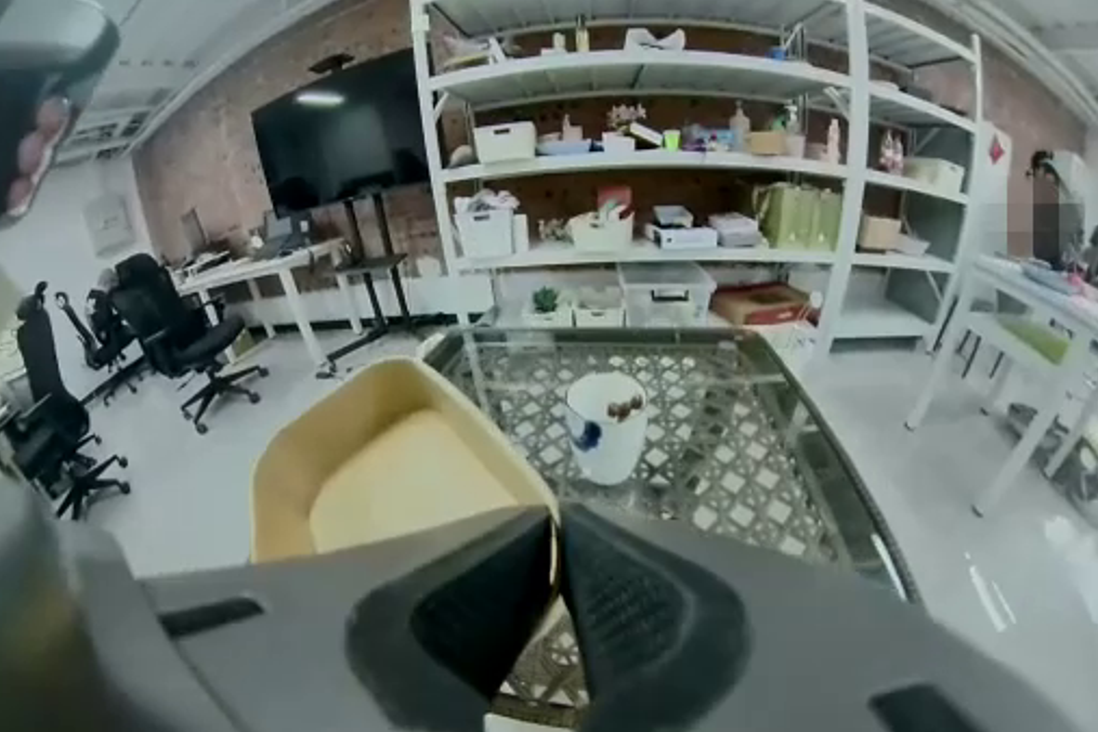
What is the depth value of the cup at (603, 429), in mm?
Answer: Roughly 266 millimetres from the viewpoint.
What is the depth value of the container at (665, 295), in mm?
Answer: Roughly 1387 millimetres from the viewpoint.
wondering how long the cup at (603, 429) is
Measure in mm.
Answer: Roughly 108 millimetres at its longest.
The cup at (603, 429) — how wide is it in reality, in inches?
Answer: Looks like 2.6 inches.
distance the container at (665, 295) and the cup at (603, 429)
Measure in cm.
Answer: That's roughly 124.0 centimetres.
